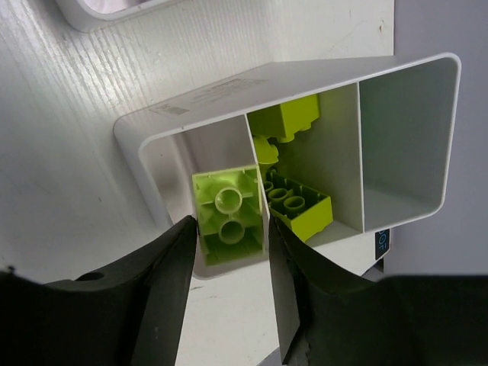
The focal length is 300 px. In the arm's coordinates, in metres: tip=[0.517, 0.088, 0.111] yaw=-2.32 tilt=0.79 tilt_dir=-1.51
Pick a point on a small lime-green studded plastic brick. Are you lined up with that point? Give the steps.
Small lime-green studded plastic brick: pixel (227, 194)
Where the gripper would land if lowered vertically: (231, 220)
Offset right in the picture ~ -0.005 m
Offset up in the picture ~ 0.016 m
Picture right, in the arm's axes = (cos(yaw), sin(yaw)) = (cos(-2.32), sin(-2.32)) = (-0.681, -0.732)
Picture up, in the arm's axes = (-sin(yaw), cos(yaw)) = (0.732, -0.681)
Move = offset right * picture right + offset up * picture up = -0.005 * (-0.681, -0.732) + 0.016 * (0.732, -0.681) = (0.015, -0.007) m
Target = tip + move = (0.517, 0.088) + (0.015, -0.007) = (0.532, 0.081) m
Length of the move = sqrt(0.015**2 + (-0.007)**2) = 0.017 m
Lined up (within 0.02 m)? 0.017 < 0.02, so yes
